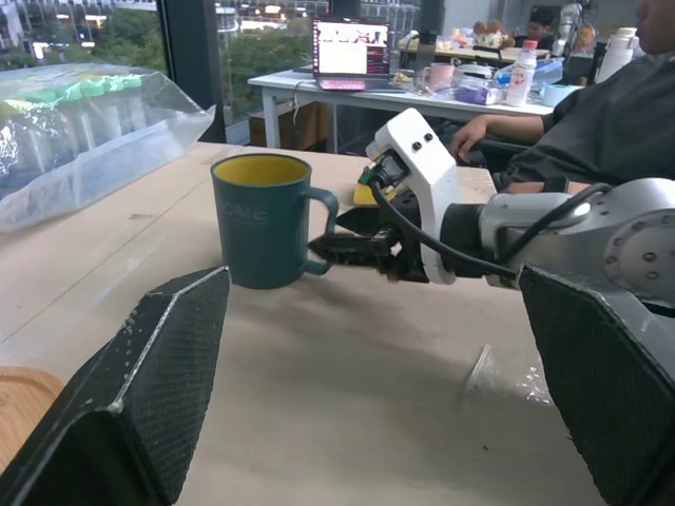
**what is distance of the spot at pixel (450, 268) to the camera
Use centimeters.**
About 26.4 cm.

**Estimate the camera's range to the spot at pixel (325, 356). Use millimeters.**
About 282 mm.

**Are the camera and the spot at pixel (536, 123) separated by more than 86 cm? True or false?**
True.

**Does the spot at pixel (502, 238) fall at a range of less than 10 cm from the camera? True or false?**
False.

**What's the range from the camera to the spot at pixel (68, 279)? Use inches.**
About 13.6 in.

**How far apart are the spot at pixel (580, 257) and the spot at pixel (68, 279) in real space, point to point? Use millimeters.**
About 376 mm.

